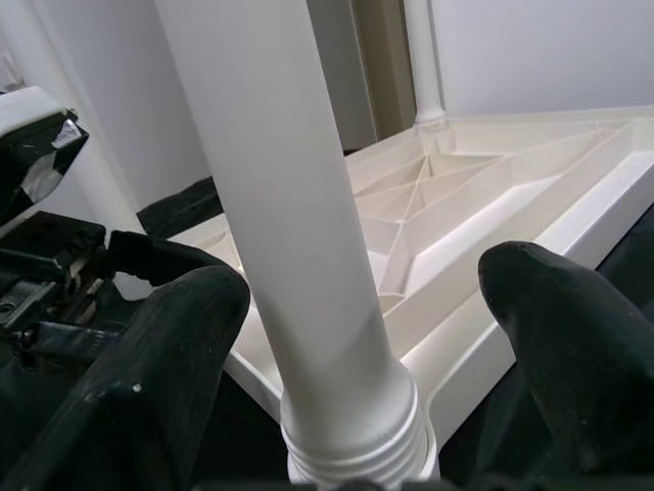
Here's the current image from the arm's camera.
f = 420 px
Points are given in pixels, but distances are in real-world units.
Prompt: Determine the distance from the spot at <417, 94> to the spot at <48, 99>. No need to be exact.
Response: Approximately 22 in.

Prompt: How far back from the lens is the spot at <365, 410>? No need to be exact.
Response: Approximately 4 in.

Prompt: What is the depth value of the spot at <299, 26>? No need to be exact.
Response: Approximately 4 in.

